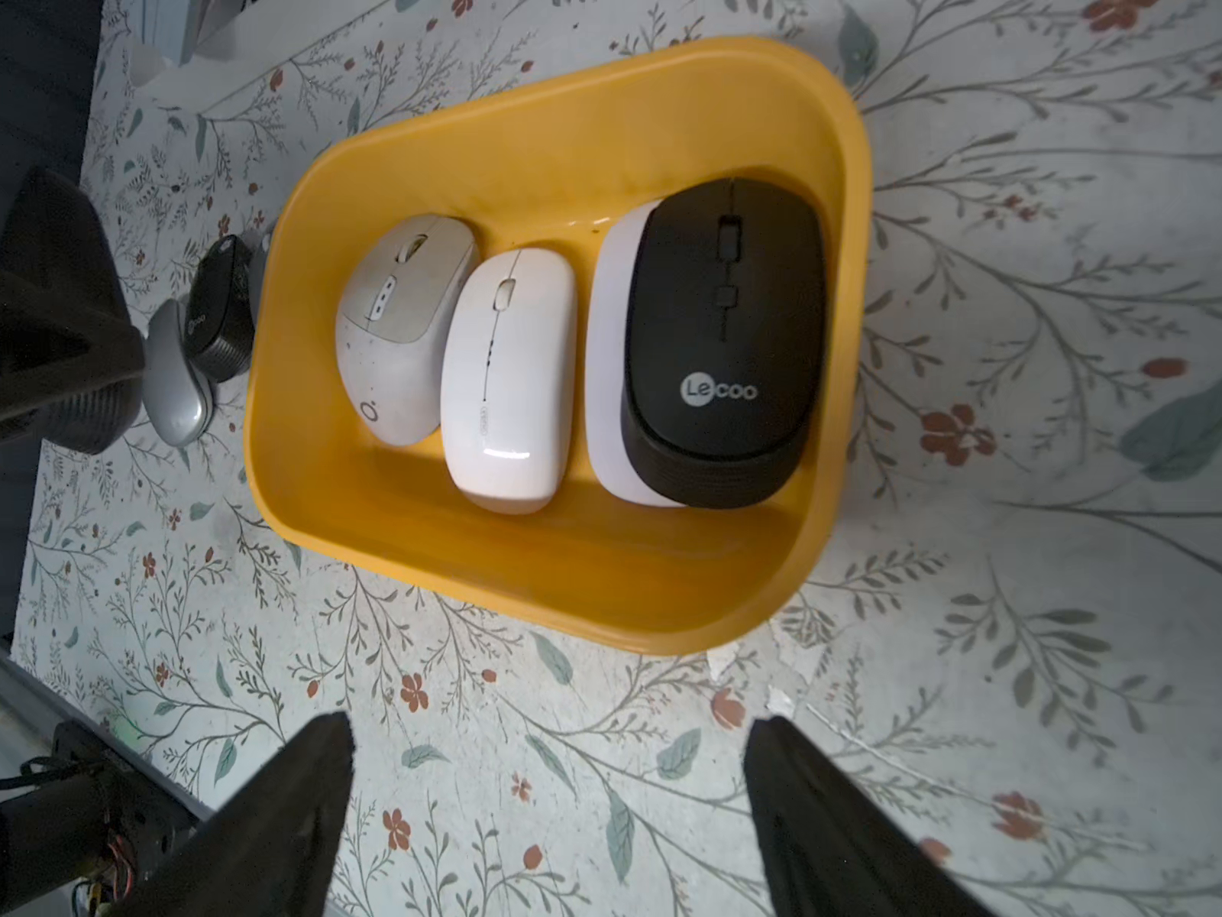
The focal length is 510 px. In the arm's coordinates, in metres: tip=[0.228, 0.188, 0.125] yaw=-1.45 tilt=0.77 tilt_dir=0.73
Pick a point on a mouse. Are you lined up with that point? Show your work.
Mouse: pixel (400, 294)
Spot straight below the gripper: (707, 632)
Gap right in the picture ≈ -0.124 m
Gap up in the picture ≈ 0.137 m
Picture right, in the arm's axes = (cos(yaw), sin(yaw)) = (cos(-1.45), sin(-1.45)) = (0.121, -0.993)
Picture up, in the arm's axes = (-sin(yaw), cos(yaw)) = (0.993, 0.121)
Move = gap right × picture right + gap up × picture up = -0.124 × (0.121, -0.993) + 0.137 × (0.993, 0.121) = (0.121, 0.140) m
Goal = tip + move = (0.228, 0.188) + (0.121, 0.140) = (0.349, 0.328) m
Length of the move = √(0.121² + 0.140²) = 0.185 m
Lined up (within 0.02 m)? 0.185 ≥ 0.02, so no
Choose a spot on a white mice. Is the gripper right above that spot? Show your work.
White mice: pixel (512, 332)
Spot straight below the gripper: (707, 632)
Gap right in the picture ≈ -0.068 m
Gap up in the picture ≈ 0.113 m
Picture right, in the arm's axes = (cos(yaw), sin(yaw)) = (cos(-1.45), sin(-1.45)) = (0.121, -0.993)
Picture up, in the arm's axes = (-sin(yaw), cos(yaw)) = (0.993, 0.121)
Move = gap right × picture right + gap up × picture up = -0.068 × (0.121, -0.993) + 0.113 × (0.993, 0.121) = (0.104, 0.081) m
Goal = tip + move = (0.228, 0.188) + (0.104, 0.081) = (0.332, 0.269) m
Length of the move = √(0.104² + 0.081²) = 0.132 m
Lined up (within 0.02 m)? 0.132 ≥ 0.02, so no
